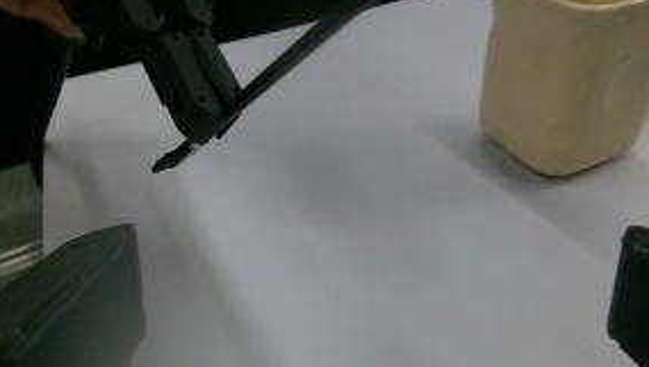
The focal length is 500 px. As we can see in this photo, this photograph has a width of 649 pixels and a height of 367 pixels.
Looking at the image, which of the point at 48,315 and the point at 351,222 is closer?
the point at 48,315

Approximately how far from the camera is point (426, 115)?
38.8 centimetres

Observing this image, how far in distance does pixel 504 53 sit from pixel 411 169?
3.59 inches

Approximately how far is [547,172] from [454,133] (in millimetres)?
78

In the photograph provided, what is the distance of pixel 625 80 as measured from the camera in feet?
0.891

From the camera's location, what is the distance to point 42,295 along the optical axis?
0.065 meters

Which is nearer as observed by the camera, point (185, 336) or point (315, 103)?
point (185, 336)

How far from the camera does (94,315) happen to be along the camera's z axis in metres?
0.072

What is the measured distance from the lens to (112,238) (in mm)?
82

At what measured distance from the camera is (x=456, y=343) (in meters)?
0.224

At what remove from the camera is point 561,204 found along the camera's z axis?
0.292m

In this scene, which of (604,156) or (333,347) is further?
(604,156)

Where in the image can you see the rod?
(326, 23)

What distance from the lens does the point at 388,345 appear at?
0.227m

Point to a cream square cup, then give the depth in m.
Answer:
(581, 62), 0.258 m

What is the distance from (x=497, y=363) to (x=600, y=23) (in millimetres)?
172

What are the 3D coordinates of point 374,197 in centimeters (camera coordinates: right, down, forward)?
(3.2, 0.9, 31.3)

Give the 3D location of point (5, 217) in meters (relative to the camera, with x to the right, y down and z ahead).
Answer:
(-0.868, 0.094, 1.346)
